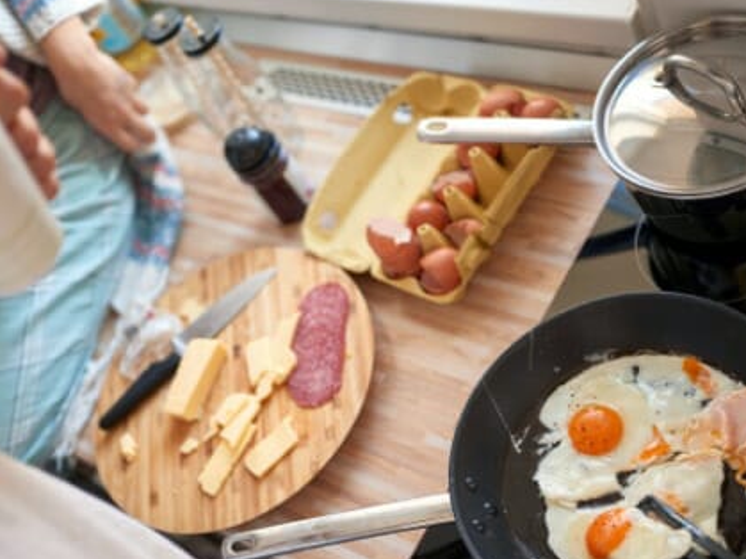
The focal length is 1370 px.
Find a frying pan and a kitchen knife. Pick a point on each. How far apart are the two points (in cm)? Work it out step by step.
Frying pan: pixel (511, 458), depth: about 96.5 cm
Kitchen knife: pixel (180, 342), depth: about 115.8 cm
Gap across the image: about 26.8 cm
Depth gap = 115.8 - 96.5 = 19.3 cm
Distance = sqrt(gap across the image^2 + depth gap^2) = sqrt(26.8^2 + 19.3^2) = 33.0 cm
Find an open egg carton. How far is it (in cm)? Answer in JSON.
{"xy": [422, 180], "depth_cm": 117.6}
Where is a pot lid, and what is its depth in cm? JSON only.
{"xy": [713, 107], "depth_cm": 92.9}
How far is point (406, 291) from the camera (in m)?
1.112
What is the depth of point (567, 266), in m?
1.067
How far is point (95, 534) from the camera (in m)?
0.734
